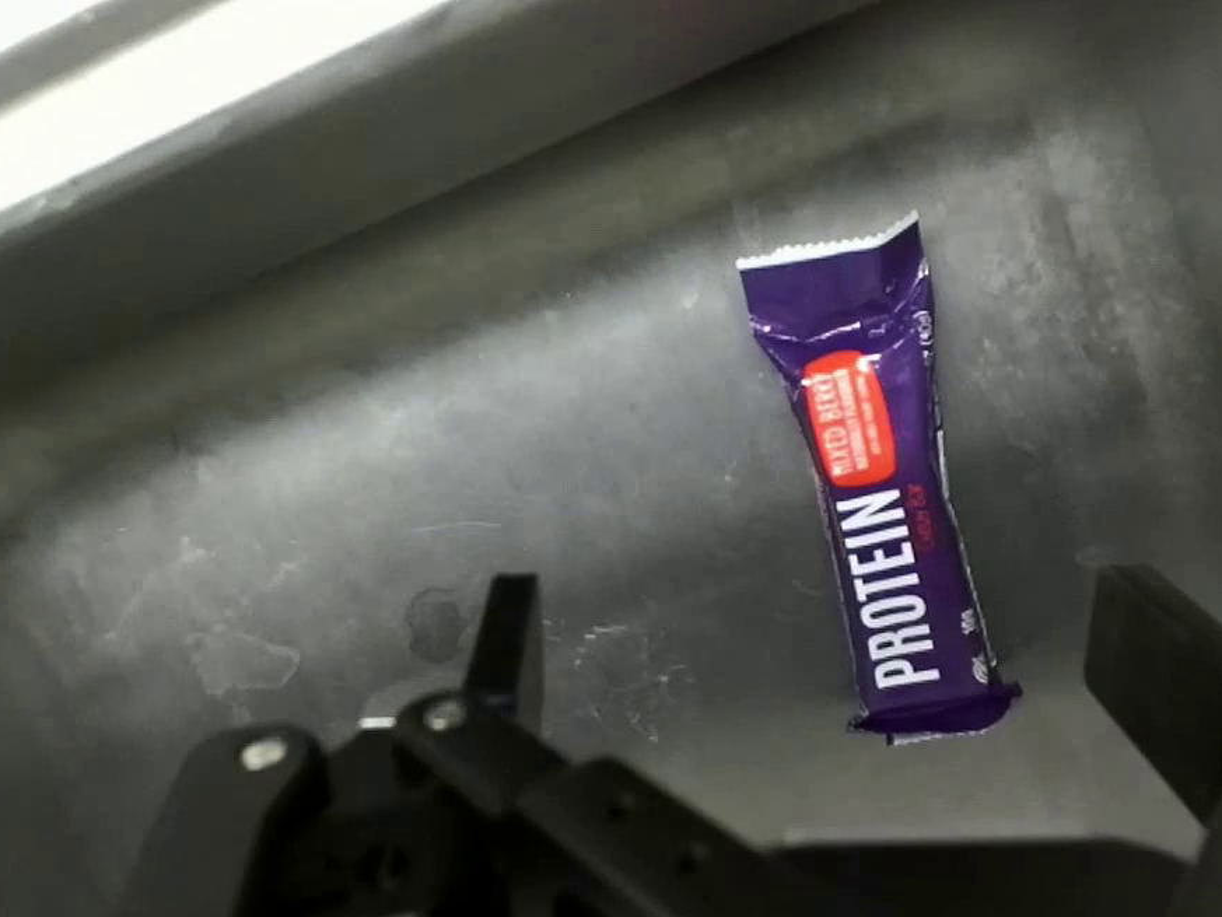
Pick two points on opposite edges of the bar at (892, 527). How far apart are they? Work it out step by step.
Actual span ≈ 14.0 cm
Edges: (827, 245), (940, 735)
Span in pixels = √((940 − 827)² + (735 − 245)²) = 503 px
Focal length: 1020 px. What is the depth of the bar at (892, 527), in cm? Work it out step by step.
Distance = focal length × actual span ÷ span in pixels = 1020 × 14.0 ÷ 503 = 28.4 cm
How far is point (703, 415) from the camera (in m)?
0.295
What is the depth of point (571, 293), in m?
0.291
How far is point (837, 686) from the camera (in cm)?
30.6
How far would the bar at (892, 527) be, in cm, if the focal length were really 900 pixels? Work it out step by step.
Distance = focal length × actual span ÷ span in pixels = 900 × 14.0 ÷ 503 = 25.0 cm
